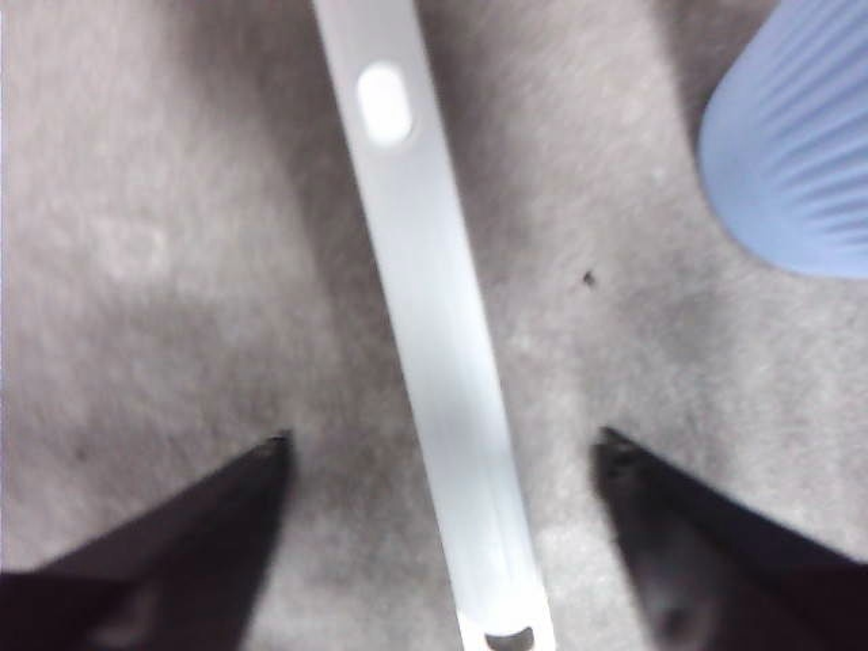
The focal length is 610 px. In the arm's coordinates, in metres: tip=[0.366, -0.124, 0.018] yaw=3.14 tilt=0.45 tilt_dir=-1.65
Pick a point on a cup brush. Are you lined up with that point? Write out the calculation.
Cup brush: pixel (422, 313)
Where the gripper would land: (443, 450)
Error right in the image ≈ -0.004 m
Error up in the image ≈ 0.029 m
Image right, in the arm's axes = (cos(yaw), sin(yaw)) = (cos(3.14), sin(3.14)) = (-1.000, 0.002)
Image up, in the arm's axes = (-sin(yaw), cos(yaw)) = (-0.002, -1.000)
Move = error right × image right + error up × image up = -0.004 × (-1.000, 0.002) + 0.029 × (-0.002, -1.000) = (0.004, -0.029) m
Target = tip + move = (0.366, -0.124) + (0.004, -0.029) = (0.370, -0.153) m
Distance to move = √(0.004² + (-0.029)²) = 0.029 m
Lined up (within 0.02 m)? 0.029 ≥ 0.02, so no
